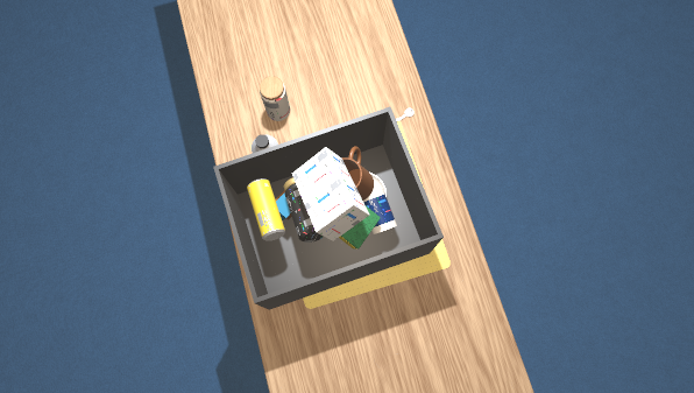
The spot at <359, 173> appears at a camera distance of 4.4 ft.
The estimated depth of the jar located at <275, 98> from the camera is 4.4 ft.
The depth of the spot at <225, 194> is 4.0 ft.
